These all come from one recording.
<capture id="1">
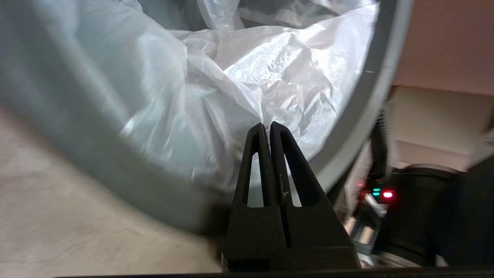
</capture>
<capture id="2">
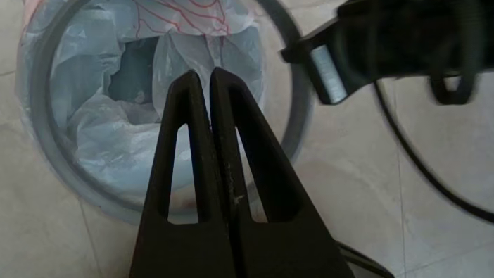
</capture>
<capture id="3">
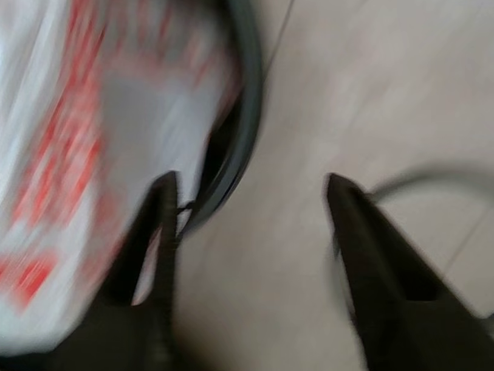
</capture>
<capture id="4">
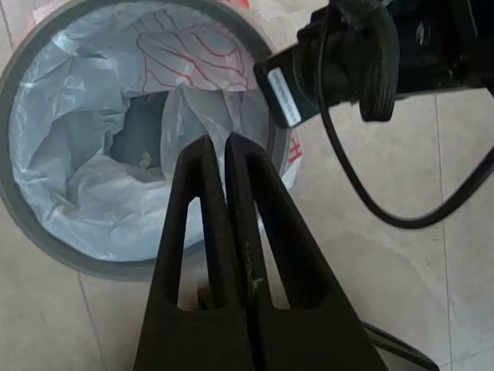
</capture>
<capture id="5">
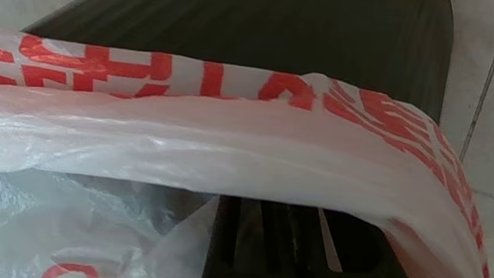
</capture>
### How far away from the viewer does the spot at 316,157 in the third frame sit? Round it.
roughly 49 cm

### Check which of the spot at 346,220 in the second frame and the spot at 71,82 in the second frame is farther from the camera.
the spot at 346,220 in the second frame

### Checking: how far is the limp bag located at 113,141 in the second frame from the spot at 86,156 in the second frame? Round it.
roughly 3 cm

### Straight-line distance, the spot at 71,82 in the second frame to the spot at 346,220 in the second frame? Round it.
roughly 65 cm

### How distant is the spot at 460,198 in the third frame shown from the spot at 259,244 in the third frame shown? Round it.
roughly 26 cm

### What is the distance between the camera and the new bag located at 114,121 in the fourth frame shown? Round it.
roughly 57 cm

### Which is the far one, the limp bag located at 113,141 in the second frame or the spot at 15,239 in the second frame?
the spot at 15,239 in the second frame

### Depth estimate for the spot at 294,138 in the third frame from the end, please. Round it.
roughly 49 cm

